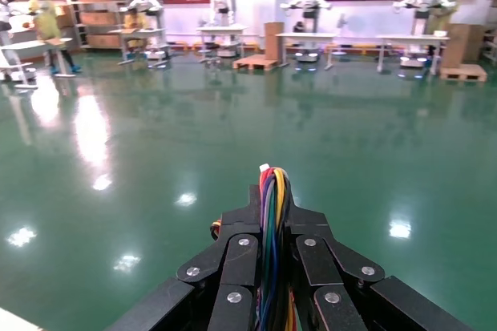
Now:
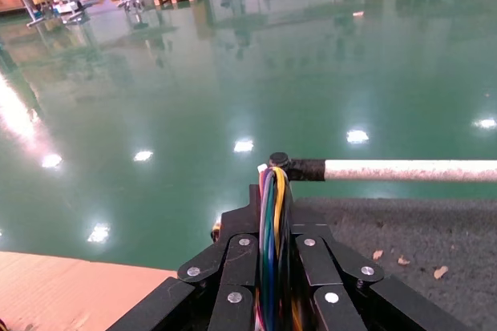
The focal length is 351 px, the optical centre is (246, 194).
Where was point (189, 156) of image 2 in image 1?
hidden
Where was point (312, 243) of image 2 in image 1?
on the gripper
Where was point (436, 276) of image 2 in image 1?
out of view
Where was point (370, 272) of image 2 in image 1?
on the gripper
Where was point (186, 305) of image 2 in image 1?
on the gripper
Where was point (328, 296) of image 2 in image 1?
on the gripper
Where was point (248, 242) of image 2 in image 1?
on the gripper
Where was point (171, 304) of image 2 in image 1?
on the gripper
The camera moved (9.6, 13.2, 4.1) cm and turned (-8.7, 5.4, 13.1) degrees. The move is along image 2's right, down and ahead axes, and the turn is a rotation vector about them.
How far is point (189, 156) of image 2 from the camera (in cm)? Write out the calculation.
Same point in image 1: hidden, so can't triangulate
Estimated depth ≈ 230.1 cm
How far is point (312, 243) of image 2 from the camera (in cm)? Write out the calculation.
Same point in image 1: it moves with the camera, so can't triangulate
Estimated depth ≈ 11.3 cm
